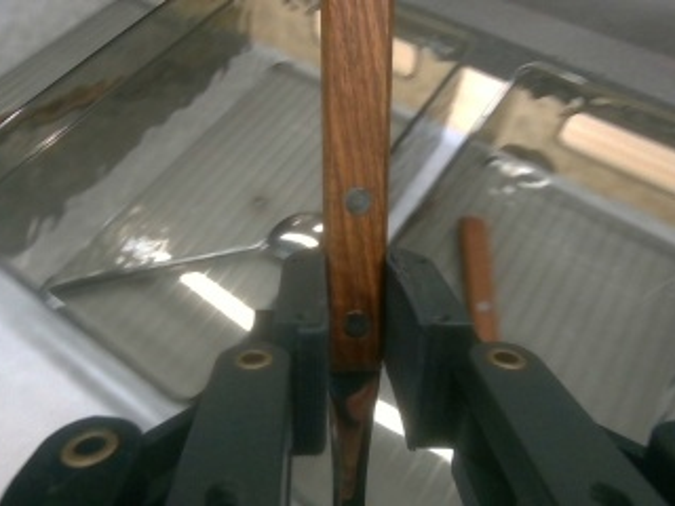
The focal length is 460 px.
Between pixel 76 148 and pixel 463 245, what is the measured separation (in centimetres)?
23.2

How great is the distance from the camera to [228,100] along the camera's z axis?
0.34 m

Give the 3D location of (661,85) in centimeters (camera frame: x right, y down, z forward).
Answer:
(96.7, -50.2, 141.7)

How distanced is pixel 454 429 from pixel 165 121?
0.28 m

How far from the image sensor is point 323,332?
0.07 m

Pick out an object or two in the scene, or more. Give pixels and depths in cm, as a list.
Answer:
- wooden handle (357,157): 8.6 cm

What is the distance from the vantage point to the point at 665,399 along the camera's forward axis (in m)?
0.25

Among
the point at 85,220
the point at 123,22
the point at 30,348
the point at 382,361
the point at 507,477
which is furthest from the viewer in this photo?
the point at 123,22

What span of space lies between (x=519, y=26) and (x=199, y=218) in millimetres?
1596

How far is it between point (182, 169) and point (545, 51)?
1.51m

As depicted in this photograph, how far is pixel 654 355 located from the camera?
0.27 m

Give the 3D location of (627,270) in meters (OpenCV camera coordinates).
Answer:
(0.179, 0.011, 0.291)

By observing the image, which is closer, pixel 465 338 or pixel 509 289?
pixel 465 338

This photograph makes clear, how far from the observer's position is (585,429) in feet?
0.19

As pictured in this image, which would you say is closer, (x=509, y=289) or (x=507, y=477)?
(x=507, y=477)

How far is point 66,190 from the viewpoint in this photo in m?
0.25

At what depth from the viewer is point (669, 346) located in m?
0.27

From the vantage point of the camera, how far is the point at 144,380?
24.3 cm
